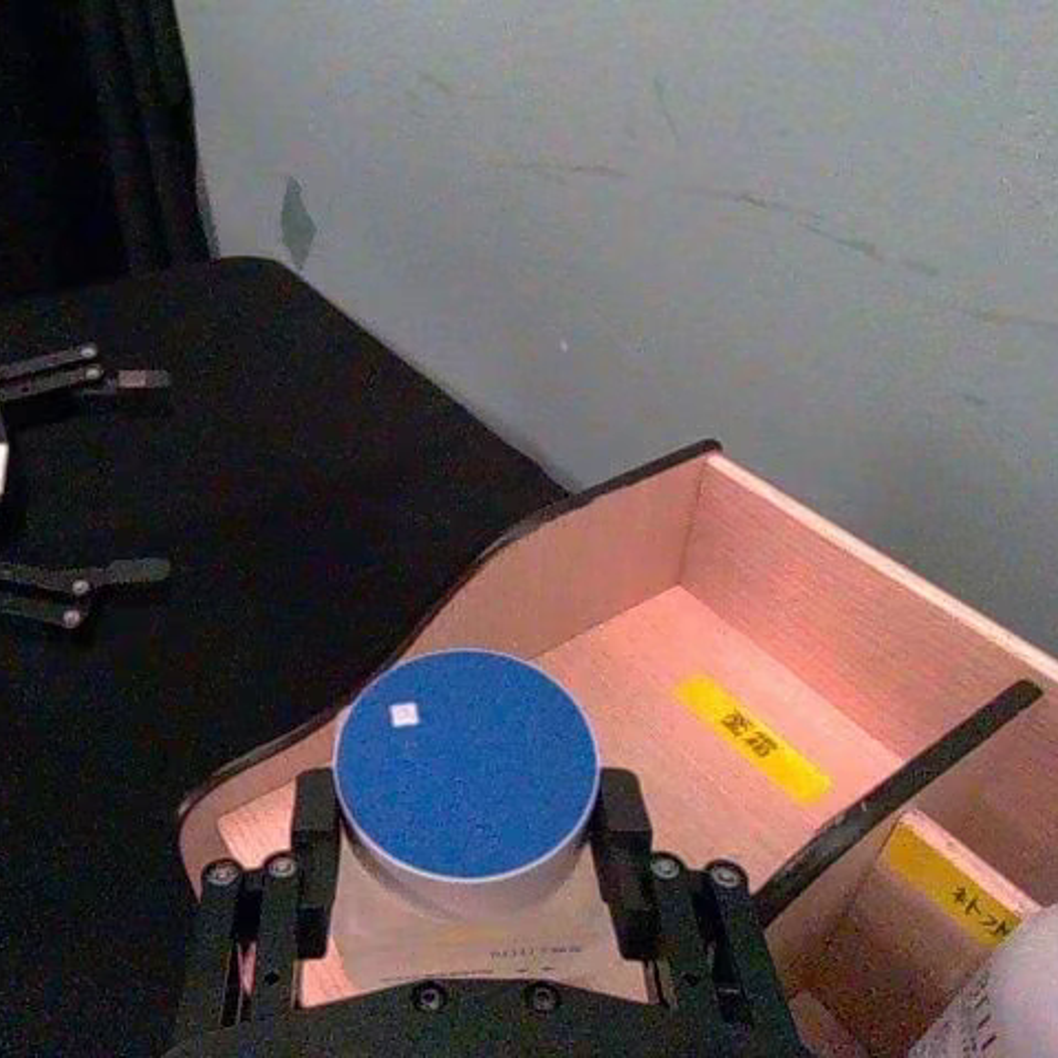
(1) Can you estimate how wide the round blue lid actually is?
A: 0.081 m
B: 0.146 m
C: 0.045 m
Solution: C
